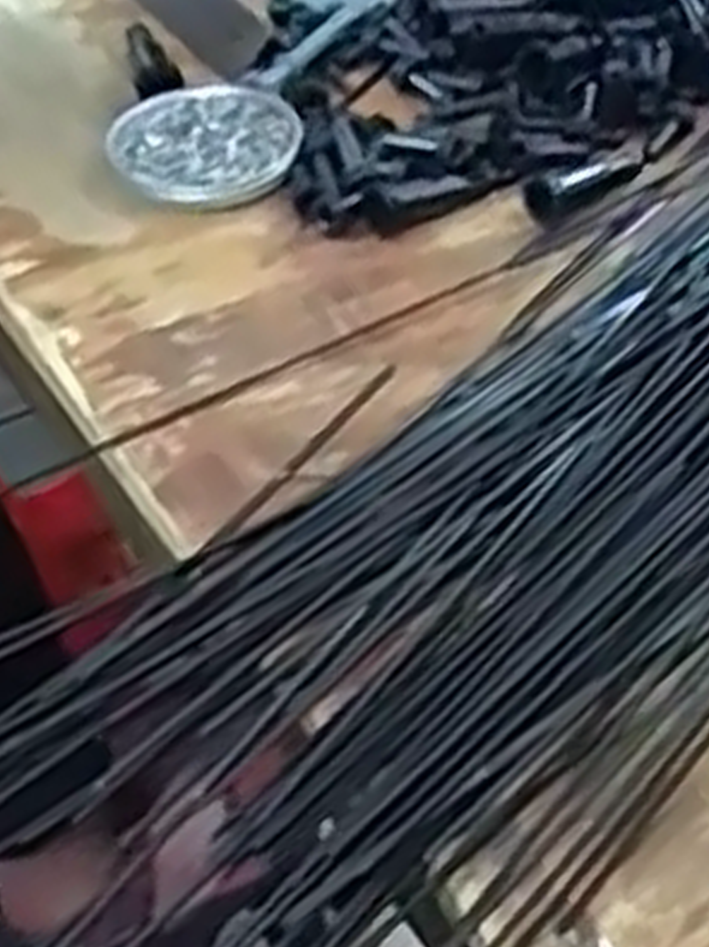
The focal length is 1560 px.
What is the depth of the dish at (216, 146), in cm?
75.5
